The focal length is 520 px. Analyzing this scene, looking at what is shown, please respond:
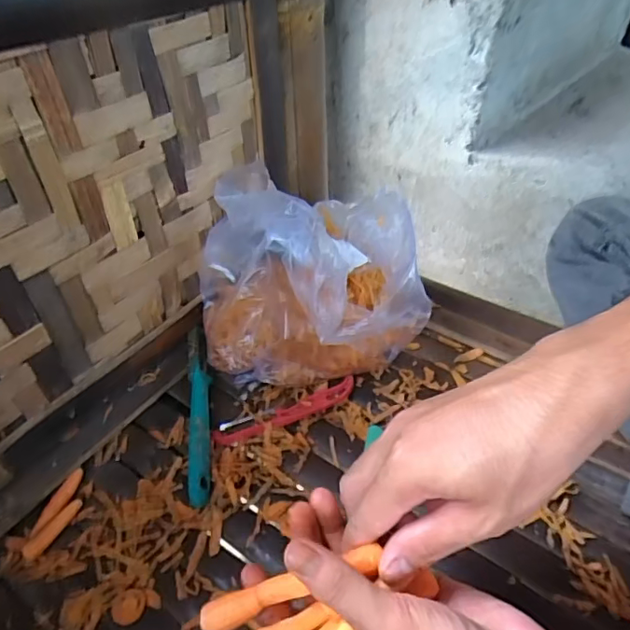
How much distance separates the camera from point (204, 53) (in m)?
0.418

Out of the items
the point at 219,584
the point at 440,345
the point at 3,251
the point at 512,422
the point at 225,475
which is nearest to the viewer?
the point at 512,422

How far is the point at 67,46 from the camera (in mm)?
326

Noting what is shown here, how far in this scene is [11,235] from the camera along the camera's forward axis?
0.344 m

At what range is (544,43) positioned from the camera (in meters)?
0.968

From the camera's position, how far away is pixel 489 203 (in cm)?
96.7

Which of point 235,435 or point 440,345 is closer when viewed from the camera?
point 235,435

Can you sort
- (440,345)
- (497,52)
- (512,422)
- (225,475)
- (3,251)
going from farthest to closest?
(497,52) > (440,345) > (225,475) > (3,251) > (512,422)

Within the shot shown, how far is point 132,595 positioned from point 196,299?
0.832 ft

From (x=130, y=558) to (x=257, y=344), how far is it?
7.56 inches

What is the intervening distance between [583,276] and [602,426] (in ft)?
0.940

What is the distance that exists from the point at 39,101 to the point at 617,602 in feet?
1.619

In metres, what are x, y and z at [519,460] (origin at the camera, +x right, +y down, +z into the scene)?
(0.089, 0.063, 0.236)

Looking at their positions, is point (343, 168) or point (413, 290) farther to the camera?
point (343, 168)

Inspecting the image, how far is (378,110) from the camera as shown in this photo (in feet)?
3.272

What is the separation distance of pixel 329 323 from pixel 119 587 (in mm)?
245

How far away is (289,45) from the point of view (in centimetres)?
49.3

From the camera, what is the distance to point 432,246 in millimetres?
1147

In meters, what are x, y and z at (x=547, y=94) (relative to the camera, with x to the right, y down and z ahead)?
(0.510, -0.485, 1.123)

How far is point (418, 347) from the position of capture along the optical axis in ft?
1.757

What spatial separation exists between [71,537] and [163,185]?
11.19 inches

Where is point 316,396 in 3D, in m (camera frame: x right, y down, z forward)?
(0.002, 0.071, 0.477)

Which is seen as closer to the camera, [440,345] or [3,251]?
[3,251]
